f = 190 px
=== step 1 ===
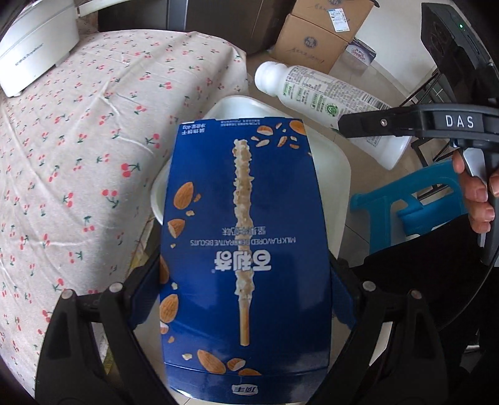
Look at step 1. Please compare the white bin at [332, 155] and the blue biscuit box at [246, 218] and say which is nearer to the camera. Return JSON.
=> {"answer": "blue biscuit box"}
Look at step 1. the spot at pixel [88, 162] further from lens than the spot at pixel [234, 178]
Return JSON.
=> {"answer": true}
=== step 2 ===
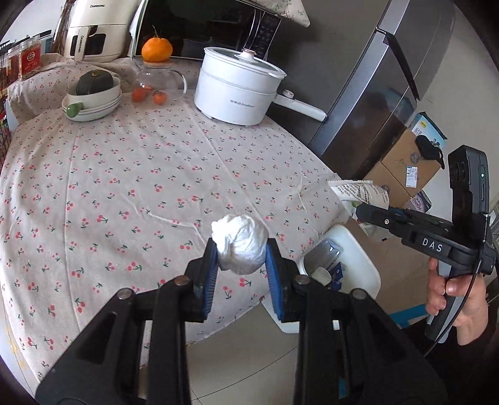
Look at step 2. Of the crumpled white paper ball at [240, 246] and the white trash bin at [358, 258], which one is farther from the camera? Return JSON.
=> {"answer": "white trash bin"}
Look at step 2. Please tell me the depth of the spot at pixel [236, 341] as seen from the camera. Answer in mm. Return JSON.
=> {"answer_mm": 413}
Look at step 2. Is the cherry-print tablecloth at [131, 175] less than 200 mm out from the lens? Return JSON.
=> {"answer": false}
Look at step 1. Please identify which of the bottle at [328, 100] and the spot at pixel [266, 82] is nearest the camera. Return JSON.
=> {"answer": "bottle at [328, 100]"}
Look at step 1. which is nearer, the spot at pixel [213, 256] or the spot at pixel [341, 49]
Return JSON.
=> {"answer": "spot at pixel [213, 256]"}
